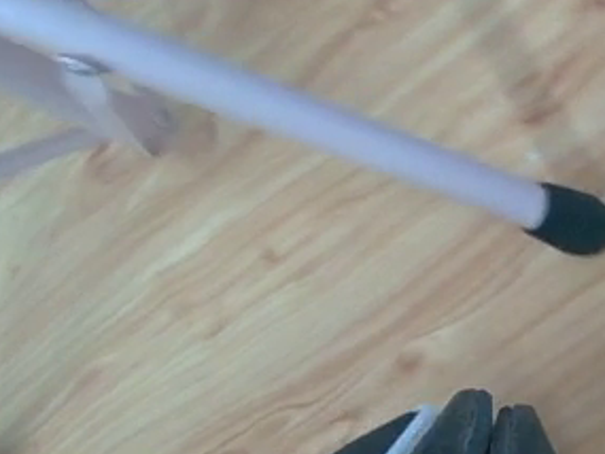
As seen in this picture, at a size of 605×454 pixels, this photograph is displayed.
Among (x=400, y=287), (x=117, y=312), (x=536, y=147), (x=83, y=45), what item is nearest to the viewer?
(x=83, y=45)

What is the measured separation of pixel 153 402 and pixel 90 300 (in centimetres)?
6.8

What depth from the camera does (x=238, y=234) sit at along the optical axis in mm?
391

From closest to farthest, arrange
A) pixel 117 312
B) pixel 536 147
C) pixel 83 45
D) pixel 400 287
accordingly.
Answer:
pixel 83 45 → pixel 536 147 → pixel 400 287 → pixel 117 312

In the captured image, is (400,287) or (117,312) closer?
(400,287)

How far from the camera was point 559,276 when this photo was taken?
11.24 inches

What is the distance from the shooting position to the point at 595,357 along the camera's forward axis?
269 millimetres

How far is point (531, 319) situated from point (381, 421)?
67 millimetres

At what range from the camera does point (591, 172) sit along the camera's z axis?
288 mm

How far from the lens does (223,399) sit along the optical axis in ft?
1.224

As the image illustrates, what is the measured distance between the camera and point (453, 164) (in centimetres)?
25.9

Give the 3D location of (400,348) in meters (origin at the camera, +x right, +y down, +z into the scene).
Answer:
(0.035, 0.043, 0.321)

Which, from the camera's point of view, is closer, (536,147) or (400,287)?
(536,147)

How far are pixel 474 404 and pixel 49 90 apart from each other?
262 mm

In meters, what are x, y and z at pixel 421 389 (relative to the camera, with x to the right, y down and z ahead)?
(0.041, 0.056, 0.311)

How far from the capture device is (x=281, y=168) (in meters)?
0.385

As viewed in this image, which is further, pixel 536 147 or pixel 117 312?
pixel 117 312

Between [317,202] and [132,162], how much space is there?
4.64 inches

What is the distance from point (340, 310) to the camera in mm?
344

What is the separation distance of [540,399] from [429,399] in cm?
4.3

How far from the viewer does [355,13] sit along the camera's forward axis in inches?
14.96

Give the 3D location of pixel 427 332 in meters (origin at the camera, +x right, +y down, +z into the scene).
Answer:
(0.043, 0.036, 0.315)

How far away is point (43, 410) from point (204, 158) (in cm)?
13.9
